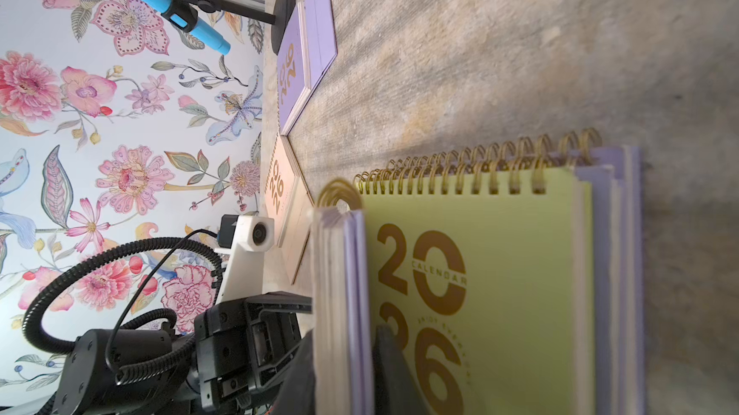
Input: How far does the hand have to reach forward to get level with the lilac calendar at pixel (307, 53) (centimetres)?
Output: 39.0 centimetres
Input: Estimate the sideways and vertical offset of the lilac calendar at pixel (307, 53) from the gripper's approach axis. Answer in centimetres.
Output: left by 5.0 centimetres, up by 6.5 centimetres
